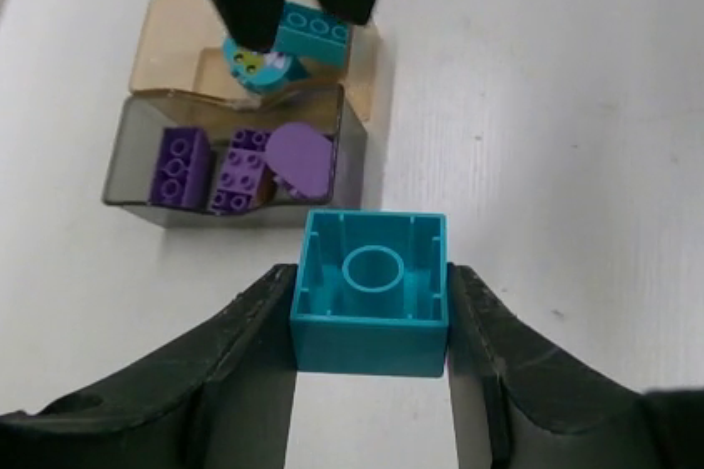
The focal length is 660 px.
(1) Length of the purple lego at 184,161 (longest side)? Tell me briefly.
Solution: It's 5.9cm long.
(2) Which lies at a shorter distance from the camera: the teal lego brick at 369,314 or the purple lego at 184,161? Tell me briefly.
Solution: I'd say the teal lego brick.
